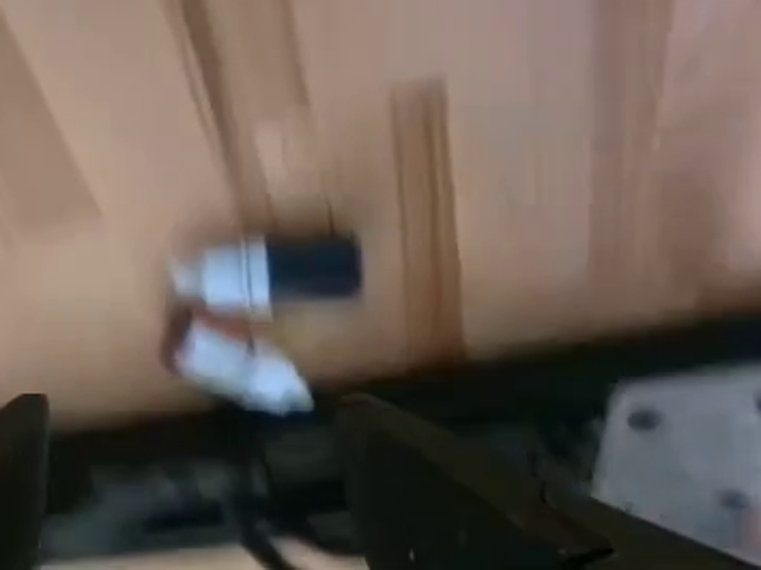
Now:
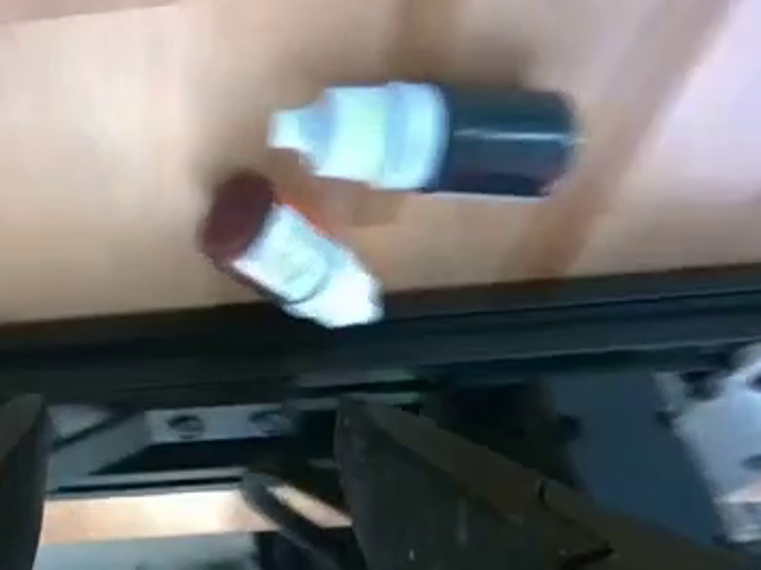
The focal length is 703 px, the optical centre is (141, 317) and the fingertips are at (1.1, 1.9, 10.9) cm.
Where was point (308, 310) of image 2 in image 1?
[257, 402]
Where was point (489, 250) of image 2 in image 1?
[387, 340]
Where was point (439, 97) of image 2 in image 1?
[264, 247]
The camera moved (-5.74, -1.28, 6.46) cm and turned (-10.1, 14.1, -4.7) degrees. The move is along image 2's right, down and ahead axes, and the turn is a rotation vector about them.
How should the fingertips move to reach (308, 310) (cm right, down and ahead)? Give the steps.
Same point in image 1: (257, 402)
Lens distortion: small
With the camera's turn undone = (257, 402) rotated by (10.1, -14.1, 4.7) degrees = (80, 279)
Disparity in x = 80 - 308 = -228 px
Pixels from centre = 80 - 141 = -61 px
Depth = (focal length × move right - pixels from centre × move ahead) / disparity = (703 × (-5.74) - (-61) × 6.46) / (-228) = (-4035.22 - (-394.06)) / (-228) = -3641.16 / (-228) = 16.0 cm
Right of the camera = (x - centre x) × depth / focal length = (308 - 141) × 16.0 / 703 = 3.8 cm
Down from the camera = (y - centre y) × depth / focal length = (310 - 317) × 16.0 / 703 = -0.2 cm
Offset = (right, down, depth) - fingertips = (3.8, -0.2, 16.0) - (1.1, 1.9, 10.9) = (2.7, -2.1, 5.1) cm
Would closing now pinch that exact spot? no
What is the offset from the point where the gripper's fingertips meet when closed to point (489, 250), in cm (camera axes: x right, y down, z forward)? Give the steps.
Same point in image 1: (387, 340)
Lens distortion: small
With the camera's turn undone = (387, 340) rotated by (10.1, -14.1, 4.7) degrees = (208, 229)
Disparity in x = 208 - 489 = -281 px
Pixels from centre = 208 - 141 = 67 px
Depth = (focal length × move right - pixels from centre × move ahead) / disparity = (703 × (-5.74) - 67 × 6.46) / (-281) = (-4035.22 - 432.82) / (-281) = -4468.04 / (-281) = 15.9 cm
Right of the camera = (x - centre x) × depth / focal length = (489 - 141) × 15.9 / 703 = 7.9 cm
Down from the camera = (y - centre y) × depth / focal length = (250 - 317) × 15.9 / 703 = -1.5 cm
Offset = (right, down, depth) - fingertips = (7.9, -1.5, 15.9) - (1.1, 1.9, 10.9) = (6.8, -3.4, 5.0) cm
Would closing now pinch that exact spot? no
